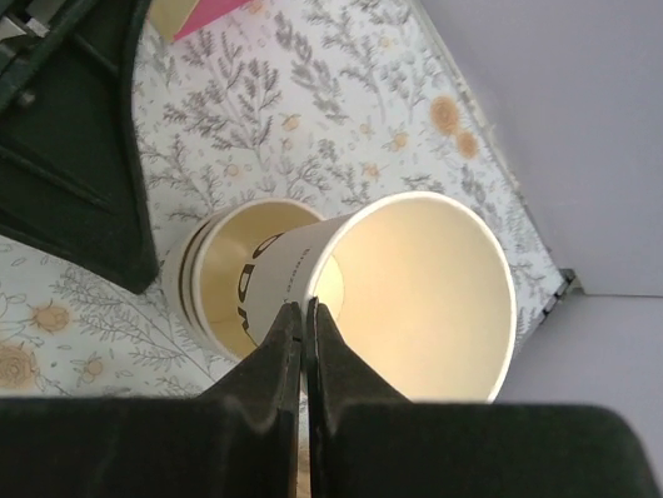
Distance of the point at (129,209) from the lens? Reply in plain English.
16.8 cm.
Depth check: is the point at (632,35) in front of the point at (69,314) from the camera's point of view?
no
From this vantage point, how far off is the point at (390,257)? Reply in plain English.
Close to 20.8 cm.
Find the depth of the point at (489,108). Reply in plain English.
Roughly 54.0 cm from the viewpoint.
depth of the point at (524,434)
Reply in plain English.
That's 3.3 cm.
